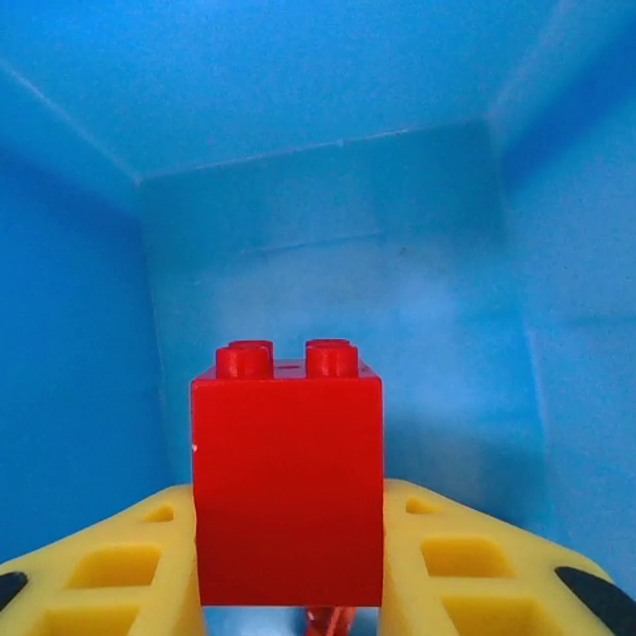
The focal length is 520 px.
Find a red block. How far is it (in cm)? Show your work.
Pixel: (288, 431)
Opposite edges: (194, 473), (382, 473)
Size in the image = 382 - 194 = 188 px
Physical size ≈ 2.9 cm
Distance from the camera = focal length · physical size / size in the image = 520 · 2.9 / 188 = 8.0 cm
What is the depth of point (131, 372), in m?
0.159
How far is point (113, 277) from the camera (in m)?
0.156
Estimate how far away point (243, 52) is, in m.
0.123
